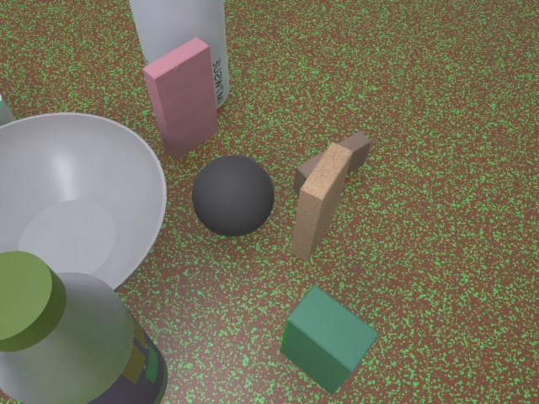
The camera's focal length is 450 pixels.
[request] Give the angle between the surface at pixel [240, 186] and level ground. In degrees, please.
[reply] 23 deg
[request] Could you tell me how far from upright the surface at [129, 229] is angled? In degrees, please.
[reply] 52 deg
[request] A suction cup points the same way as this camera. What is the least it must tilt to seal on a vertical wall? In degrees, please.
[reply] 58 deg
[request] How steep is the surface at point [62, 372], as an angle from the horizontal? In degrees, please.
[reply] 66 deg
